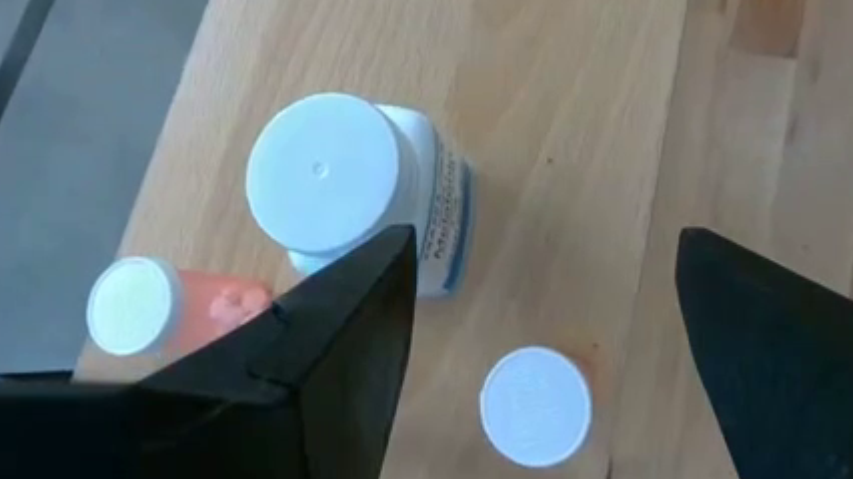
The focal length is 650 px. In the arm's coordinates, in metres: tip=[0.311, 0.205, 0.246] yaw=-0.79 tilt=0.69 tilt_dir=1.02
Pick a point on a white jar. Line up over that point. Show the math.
White jar: at (357, 171)
Going straight down, the gripper lands at: (600, 308)
Gap right in the image ≈ -0.050 m
Gap up in the image ≈ 0.025 m
Image right, in the arm's axes = (cos(yaw), sin(yaw)) = (cos(-0.79), sin(-0.79)) = (0.704, -0.710)
Image up, in the arm's axes = (-sin(yaw), cos(yaw)) = (0.710, 0.704)
Move = gap right * image right + gap up * image up = -0.050 * (0.704, -0.710) + 0.025 * (0.710, 0.704) = (-0.017, 0.053) m
Goal = tip + move = (0.311, 0.205) + (-0.017, 0.053) = (0.294, 0.258) m
Distance to move = sqrt((-0.017)^2 + 0.053^2) = 0.056 m
Lined up already (within 0.02 m)? 0.056 >= 0.02, so no
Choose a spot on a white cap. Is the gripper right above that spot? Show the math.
White cap: at (533, 397)
Going straight down, the gripper lands at: (600, 308)
Gap right in the image ≈ -0.013 m
Gap up in the image ≈ -0.025 m
Image right, in the arm's axes = (cos(yaw), sin(yaw)) = (cos(-0.79), sin(-0.79)) = (0.704, -0.710)
Image up, in the arm's axes = (-sin(yaw), cos(yaw)) = (0.710, 0.704)
Move = gap right * image right + gap up * image up = -0.013 * (0.704, -0.710) + (-0.025) * (0.710, 0.704) = (-0.027, -0.008) m
Goal = tip + move = (0.311, 0.205) + (-0.027, -0.008) = (0.284, 0.197) m
Distance to move = sqrt((-0.027)^2 + (-0.008)^2) = 0.028 m
Lined up (within 0.02 m)? 0.028 >= 0.02, so no
